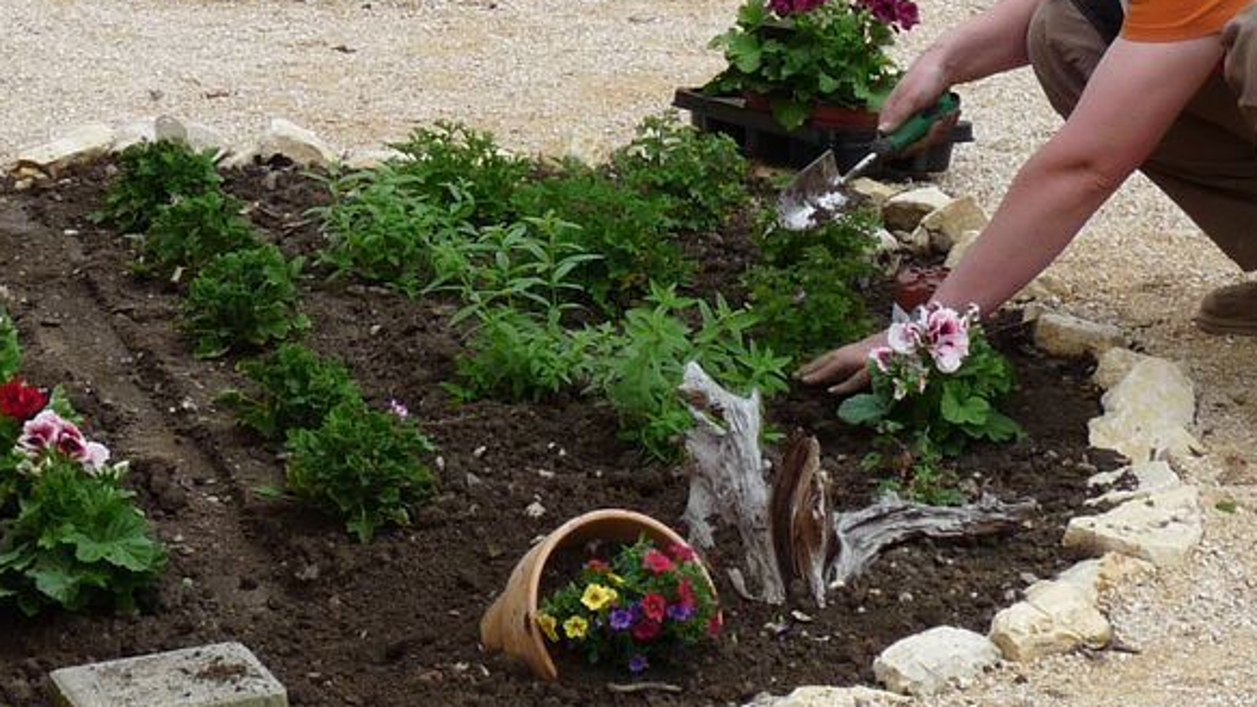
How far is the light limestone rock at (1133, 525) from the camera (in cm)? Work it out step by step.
Endpoints: (1064, 544), (1203, 518)
True size ≈ 19.4 cm
Size in the image = sqrt((1203 - 1064)^2 + (544 - 518)^2) = 141 px
Focal length ≈ 2690 px
Depth = focal length * true size / size in the image = 2690 * 19.4 / 141 = 370.1 cm
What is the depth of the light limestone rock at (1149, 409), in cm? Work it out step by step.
Endpoints: (1088, 422), (1195, 422)
True size ≈ 16.2 cm
Size in the image = 1195 - 1088 = 107 px
Depth = focal length * true size / size in the image = 2690 * 16.2 / 107 = 407.3 cm
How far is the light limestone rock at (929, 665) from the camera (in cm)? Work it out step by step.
Endpoints: (874, 680), (992, 641)
True size ≈ 15.4 cm
Size in the image = sqrt((992 - 874)^2 + (680 - 641)^2) = 124 px
Depth = focal length * true size / size in the image = 2690 * 15.4 / 124 = 334.1 cm
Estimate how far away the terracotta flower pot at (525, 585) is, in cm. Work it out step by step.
Endpoints: (491, 654), (647, 514)
True size ≈ 26.0 cm
Size in the image = sqrt((647 - 491)^2 + (654 - 514)^2) = 210 px
Depth = focal length * true size / size in the image = 2690 * 26.0 / 210 = 333.0 cm
